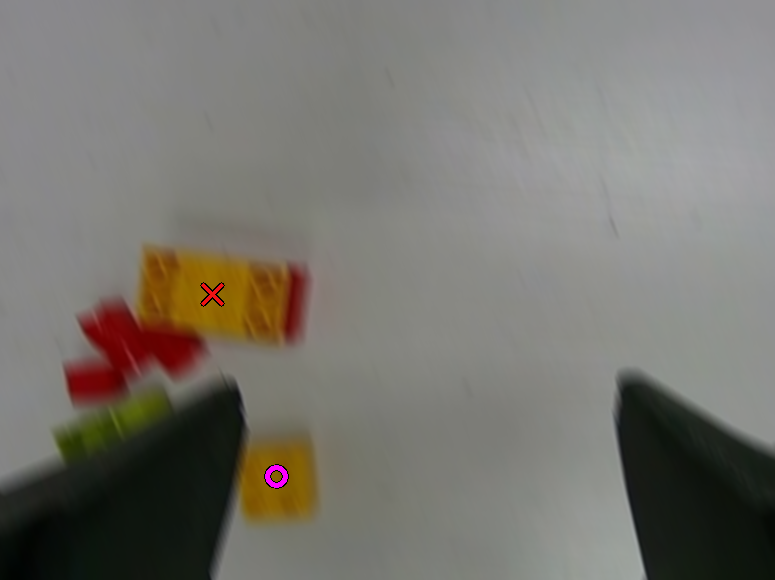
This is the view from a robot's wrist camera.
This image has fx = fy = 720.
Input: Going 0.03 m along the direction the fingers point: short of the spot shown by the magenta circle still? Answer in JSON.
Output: {"estimate": true}
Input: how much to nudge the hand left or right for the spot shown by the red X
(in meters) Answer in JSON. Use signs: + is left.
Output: {"left_m": 0.095}
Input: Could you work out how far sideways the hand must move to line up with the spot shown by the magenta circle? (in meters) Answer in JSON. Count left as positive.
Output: {"left_m": 0.074}
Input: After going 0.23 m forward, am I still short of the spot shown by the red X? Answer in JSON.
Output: {"estimate": false}
